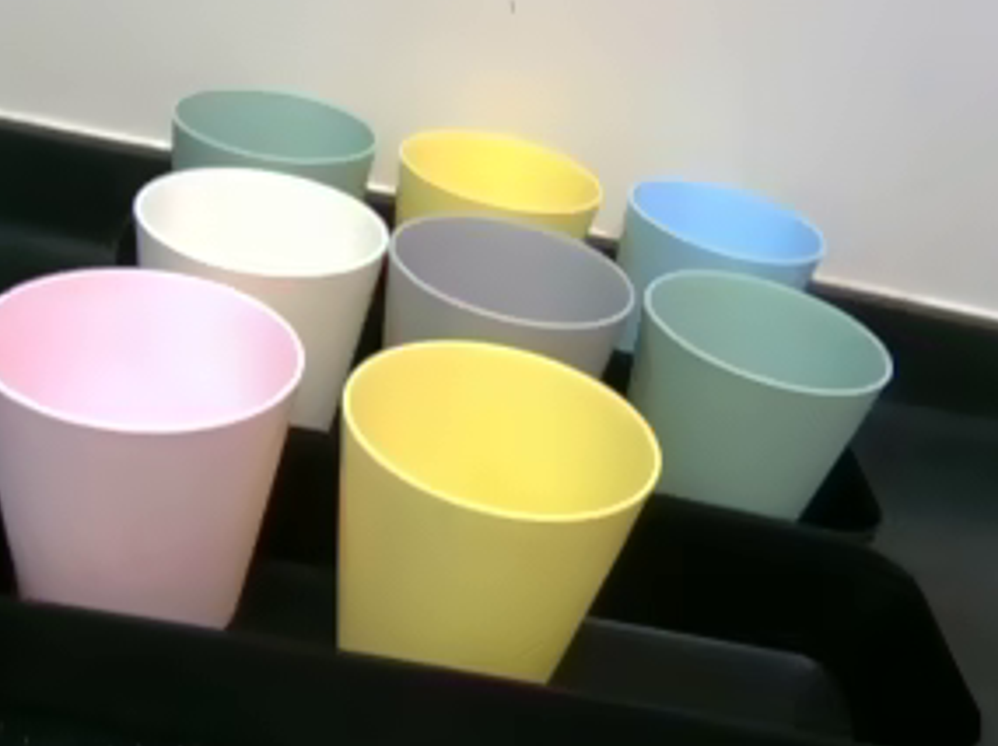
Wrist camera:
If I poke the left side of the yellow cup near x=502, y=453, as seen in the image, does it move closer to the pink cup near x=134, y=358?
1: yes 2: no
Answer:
2
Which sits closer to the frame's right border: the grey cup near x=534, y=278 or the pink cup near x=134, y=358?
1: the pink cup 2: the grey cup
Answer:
2
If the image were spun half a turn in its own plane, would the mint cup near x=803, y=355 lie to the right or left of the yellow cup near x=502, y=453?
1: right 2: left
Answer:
2
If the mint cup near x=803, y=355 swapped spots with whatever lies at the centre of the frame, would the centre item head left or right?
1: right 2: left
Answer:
1
